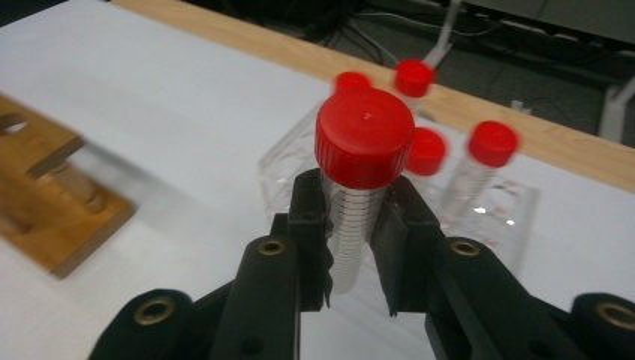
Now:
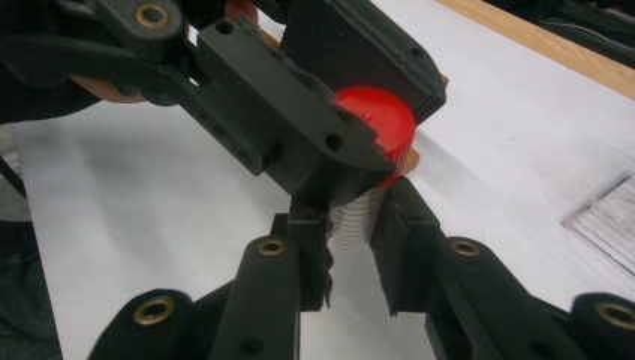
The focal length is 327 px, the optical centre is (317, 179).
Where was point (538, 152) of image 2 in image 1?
[259, 159]
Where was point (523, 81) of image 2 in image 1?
[254, 93]
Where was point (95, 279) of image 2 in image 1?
out of view
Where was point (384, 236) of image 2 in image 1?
on the gripper
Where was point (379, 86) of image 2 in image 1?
moved
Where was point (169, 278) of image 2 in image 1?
out of view
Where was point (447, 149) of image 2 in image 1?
[172, 182]
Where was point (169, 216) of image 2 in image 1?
out of view
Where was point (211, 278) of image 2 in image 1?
out of view
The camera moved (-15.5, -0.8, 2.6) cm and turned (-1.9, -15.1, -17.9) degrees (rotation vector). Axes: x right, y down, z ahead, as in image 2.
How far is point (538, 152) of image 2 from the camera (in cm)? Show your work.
Match in image 1: (259, 159)
Lens distortion: small
Without the rotation = (259, 159) rotated by (1.9, 15.1, 17.9) degrees = (355, 145)
Shift in x = 355 - 538 = -183 px
Pixels from centre = 355 - 317 = 38 px
Depth = (focal length × move right - pixels from centre × move ahead) / shift = (327 × (-15.5) - 38 × 2.6) / (-183) = (-5068.5 - 98.8) / (-183) = -5167.3 / (-183) = 28.2 cm
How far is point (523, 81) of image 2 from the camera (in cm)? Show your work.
Match in image 1: (254, 93)
Lens distortion: small
Without the rotation = (254, 93) rotated by (1.9, 15.1, 17.9) degrees = (371, 80)
Shift in x = 371 - 523 = -152 px
Pixels from centre = 371 - 317 = 54 px
Depth = (focal length × move right - pixels from centre × move ahead) / shift = (327 × (-15.5) - 54 × 2.6) / (-152) = (-5068.5 - 140.4) / (-152) = -5208.9 / (-152) = 34.3 cm
